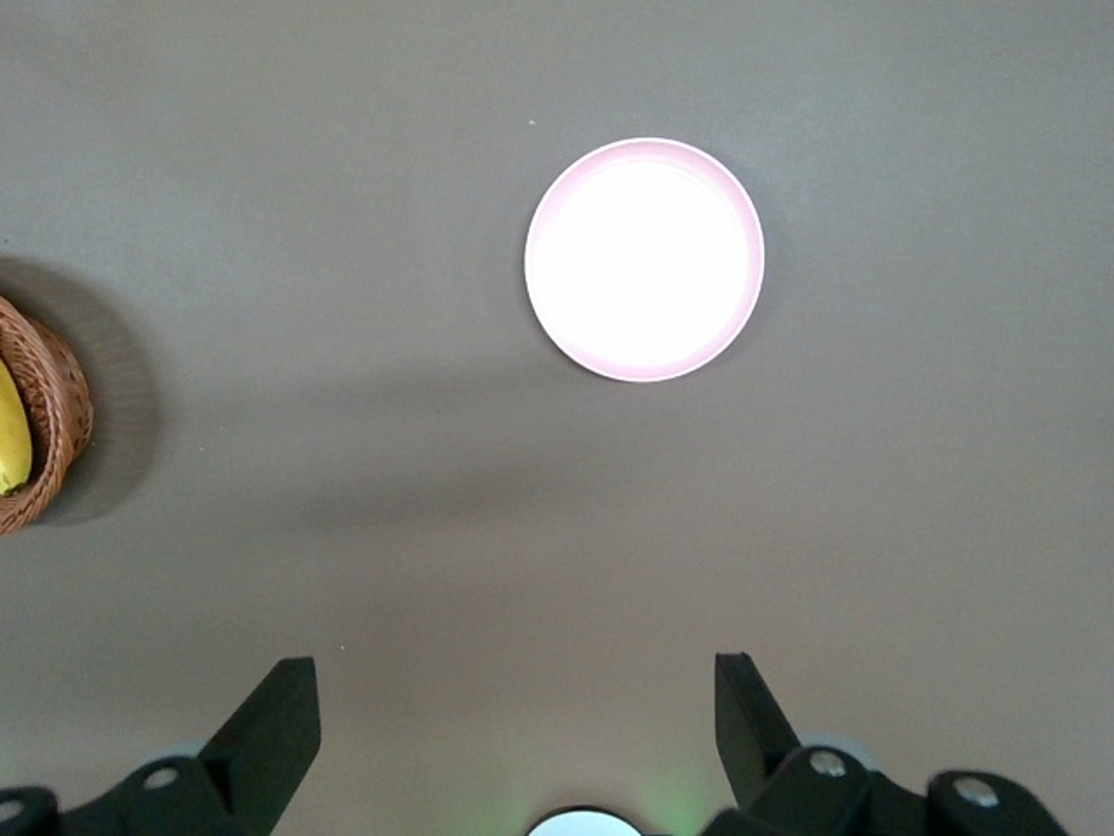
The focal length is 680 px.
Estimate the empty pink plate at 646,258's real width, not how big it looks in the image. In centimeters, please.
19.8 cm.
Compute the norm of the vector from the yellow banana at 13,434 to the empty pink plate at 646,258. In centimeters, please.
57.1 cm.
